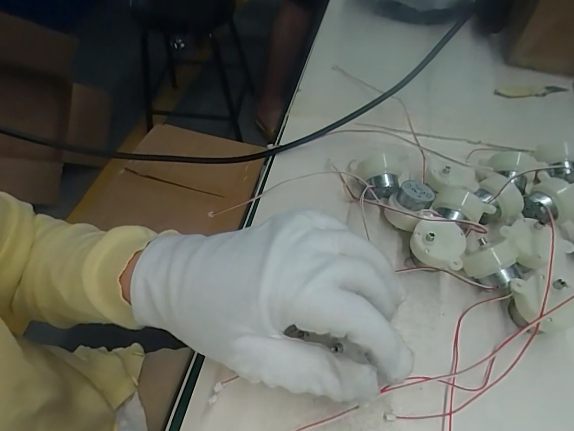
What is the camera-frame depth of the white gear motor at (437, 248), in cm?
23.8
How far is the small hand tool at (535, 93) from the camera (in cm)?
36.9
